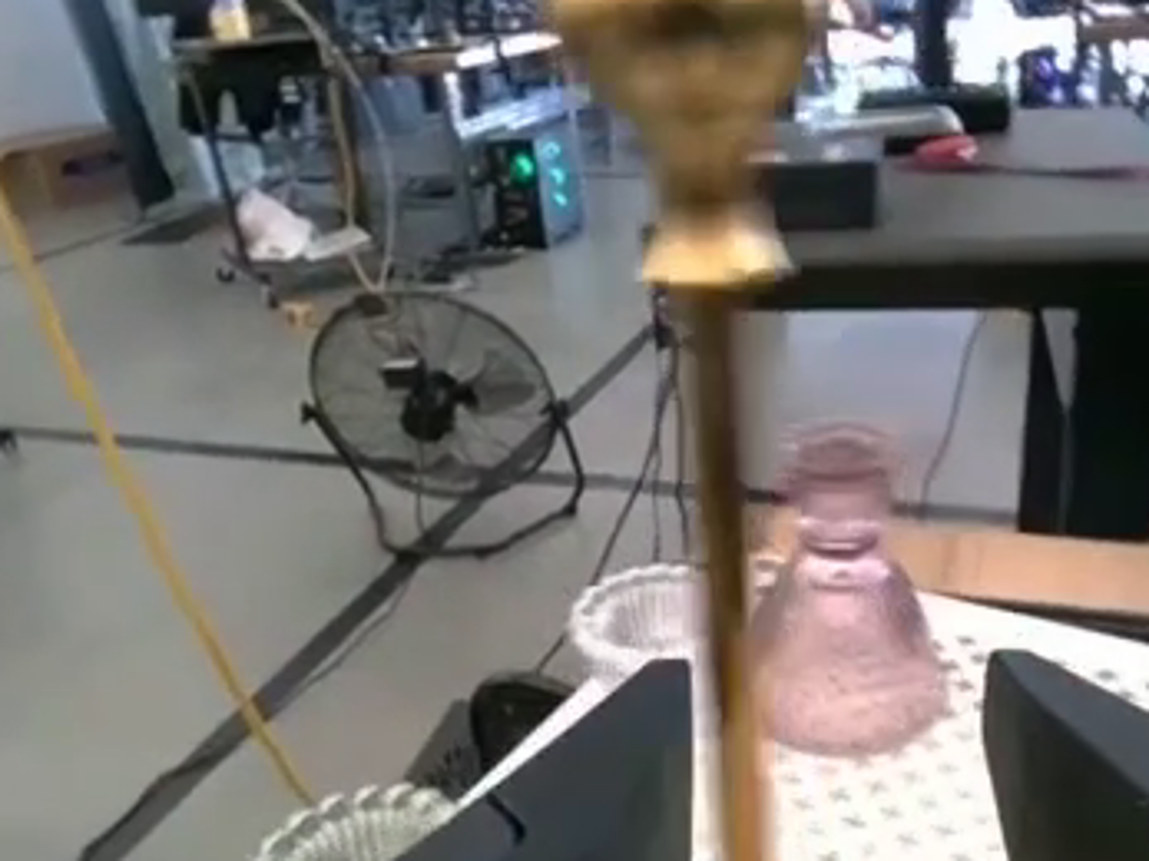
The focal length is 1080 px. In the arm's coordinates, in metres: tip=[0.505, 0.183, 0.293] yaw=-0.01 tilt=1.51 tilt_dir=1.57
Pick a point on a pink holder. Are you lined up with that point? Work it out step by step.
Pink holder: pixel (836, 617)
Spot straight below the gripper: (829, 691)
Gap right in the picture ≈ 0.013 m
Gap up in the picture ≈ 0.193 m
Picture right, in the arm's axes = (cos(yaw), sin(yaw)) = (cos(-0.01), sin(-0.01)) = (1.000, -0.010)
Picture up, in the arm's axes = (-sin(yaw), cos(yaw)) = (0.010, 1.000)
Move = gap right · picture right + gap up · picture up = 0.013 · (1.000, -0.010) + 0.193 · (0.010, 1.000) = (0.015, 0.193) m
Goal = tip + move = (0.505, 0.183) + (0.015, 0.193) = (0.520, 0.376) m
Distance to move = √(0.015² + 0.193²) = 0.194 m
Lined up (within 0.02 m)? 0.194 ≥ 0.02, so no
